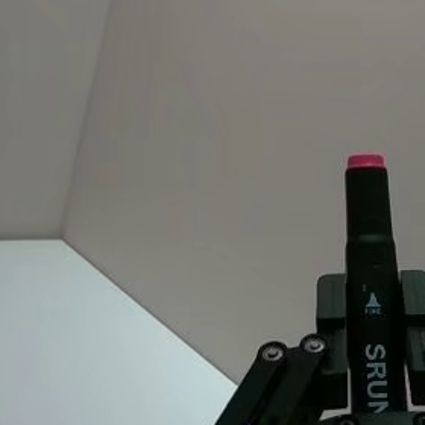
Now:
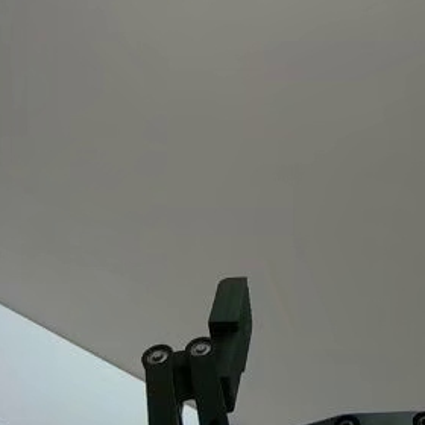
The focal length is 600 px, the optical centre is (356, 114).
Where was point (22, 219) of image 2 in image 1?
[182, 240]
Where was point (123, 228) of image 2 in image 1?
[272, 257]
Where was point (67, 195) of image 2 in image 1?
[223, 219]
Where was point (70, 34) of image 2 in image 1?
[235, 60]
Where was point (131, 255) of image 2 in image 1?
[278, 287]
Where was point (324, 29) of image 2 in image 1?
out of view
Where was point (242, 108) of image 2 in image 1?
[397, 136]
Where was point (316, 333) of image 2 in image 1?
out of view
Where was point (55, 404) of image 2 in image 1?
out of view
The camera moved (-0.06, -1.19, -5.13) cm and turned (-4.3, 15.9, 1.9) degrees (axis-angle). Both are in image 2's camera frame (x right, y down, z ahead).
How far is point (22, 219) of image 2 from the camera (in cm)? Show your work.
Match in image 1: (182, 240)
Lens distortion: too large to triangulate
Estimated depth ≈ 64.0 cm
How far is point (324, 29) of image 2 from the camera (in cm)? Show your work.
Match in image 1: out of view, so can't triangulate
Estimated depth ≈ 49.3 cm
